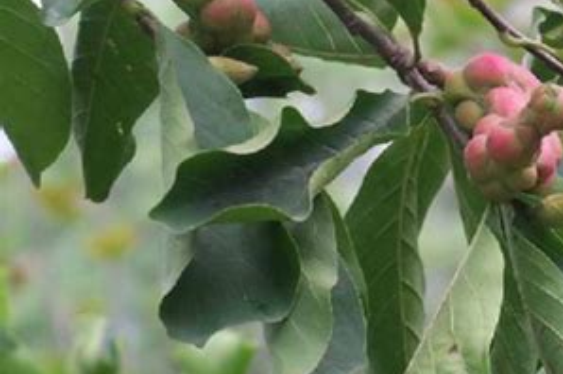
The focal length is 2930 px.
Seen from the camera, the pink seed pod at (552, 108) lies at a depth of 85.8 centimeters.
